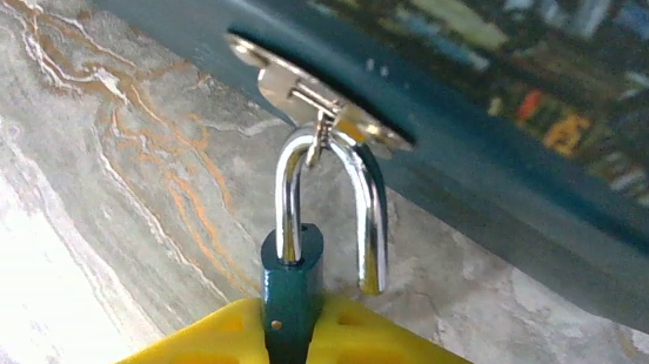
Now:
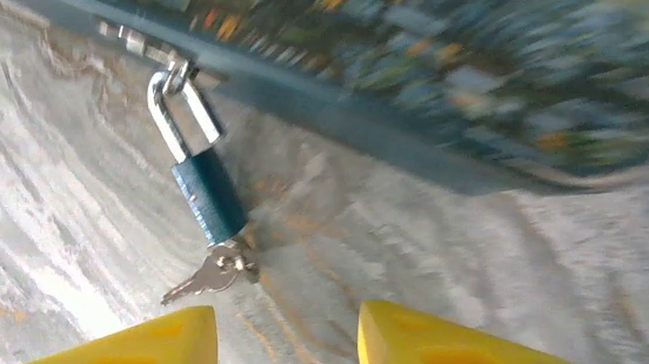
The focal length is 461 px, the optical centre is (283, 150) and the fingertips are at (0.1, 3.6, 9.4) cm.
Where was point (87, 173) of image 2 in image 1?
[76, 234]
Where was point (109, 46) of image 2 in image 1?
[140, 60]
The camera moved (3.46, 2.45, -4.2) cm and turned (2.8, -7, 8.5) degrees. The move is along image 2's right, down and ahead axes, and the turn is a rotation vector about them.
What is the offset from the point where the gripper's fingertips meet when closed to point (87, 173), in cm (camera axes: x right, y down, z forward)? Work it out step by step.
Same point in image 1: (76, 234)
Lens distortion: small
With the camera's turn undone = (76, 234) rotated by (-2.8, 7, -8.5) degrees = (154, 278)
Shift in y = 278 − 173 = 105 px
Pixels from centre = 278 − 150 = 128 px
Depth = (focal length × move down − pixels from centre × move ahead) / shift = (461 × 2.45 − 128 × (-4.2)) / 105 = (1129.45 − (-537.6)) / 105 = 1667.05 / 105 = 15.9 cm
Right of the camera = (x − centre x) × depth / focal length = (87 − 283) × 15.9 / 461 = -6.8 cm
Down from the camera = (y − centre y) × depth / focal length = (173 − 150) × 15.9 / 461 = 0.8 cm
Offset = (right, down, depth) − fingertips = (-6.8, 0.8, 15.9) − (0.1, 3.6, 9.4) = (-6.9, -2.8, 6.5) cm
Would the fingertips close on that exact spot? no
